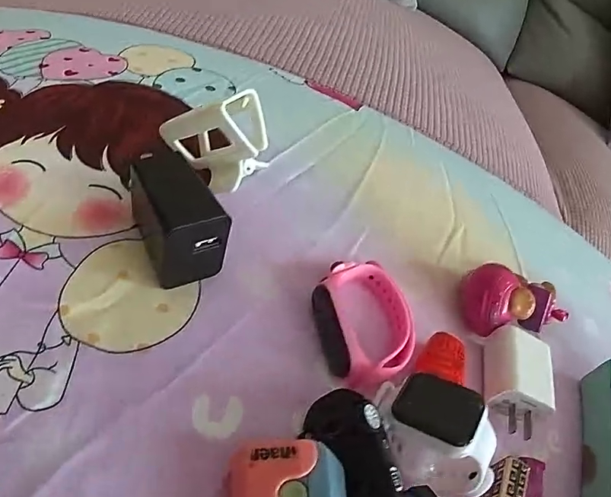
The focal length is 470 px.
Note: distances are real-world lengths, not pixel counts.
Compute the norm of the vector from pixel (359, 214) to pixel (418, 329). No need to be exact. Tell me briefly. They're about 79 millimeters apart.
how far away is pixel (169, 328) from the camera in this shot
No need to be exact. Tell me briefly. Its depth is about 196 millimeters.
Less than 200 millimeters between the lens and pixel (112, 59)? No
